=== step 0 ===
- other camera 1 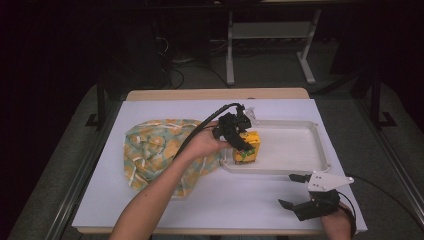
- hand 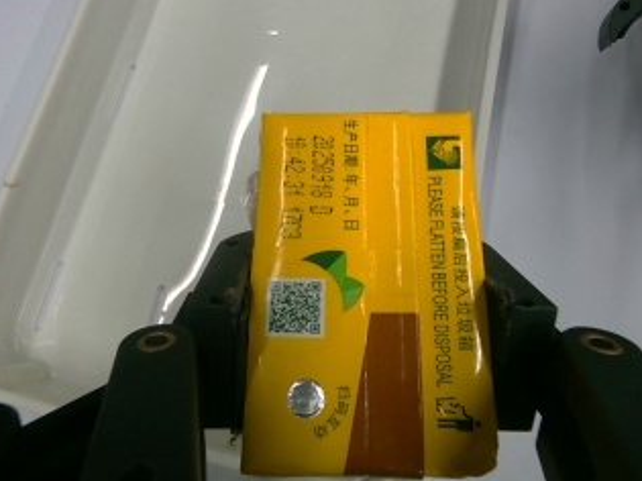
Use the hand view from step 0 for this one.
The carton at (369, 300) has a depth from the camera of 79 mm.
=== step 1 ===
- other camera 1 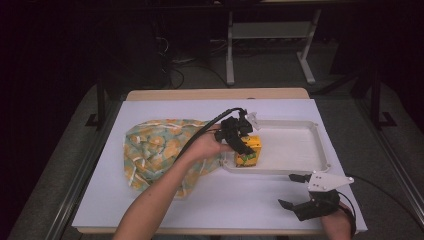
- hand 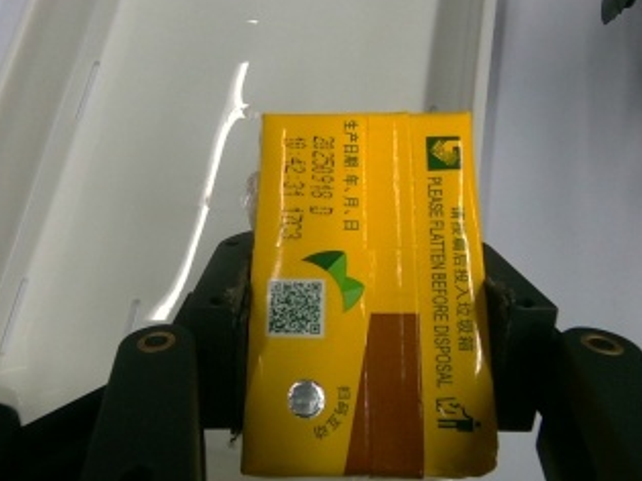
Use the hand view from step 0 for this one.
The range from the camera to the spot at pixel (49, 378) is 199 mm.
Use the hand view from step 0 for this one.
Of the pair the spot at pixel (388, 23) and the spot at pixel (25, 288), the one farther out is the spot at pixel (388, 23).
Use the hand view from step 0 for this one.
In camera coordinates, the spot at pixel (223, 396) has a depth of 74 mm.
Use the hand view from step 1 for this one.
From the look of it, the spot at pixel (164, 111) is 220 mm from the camera.
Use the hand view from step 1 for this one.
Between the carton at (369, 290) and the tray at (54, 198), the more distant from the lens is the tray.
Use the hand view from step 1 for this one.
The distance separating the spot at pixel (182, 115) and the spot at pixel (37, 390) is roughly 142 mm.
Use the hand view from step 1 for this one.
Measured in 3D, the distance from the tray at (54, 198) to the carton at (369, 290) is 192 mm.
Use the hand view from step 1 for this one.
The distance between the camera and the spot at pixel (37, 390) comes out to 188 mm.
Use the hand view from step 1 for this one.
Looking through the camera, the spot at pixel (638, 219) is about 203 mm away.
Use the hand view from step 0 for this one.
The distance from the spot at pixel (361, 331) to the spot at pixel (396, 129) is 40 mm.
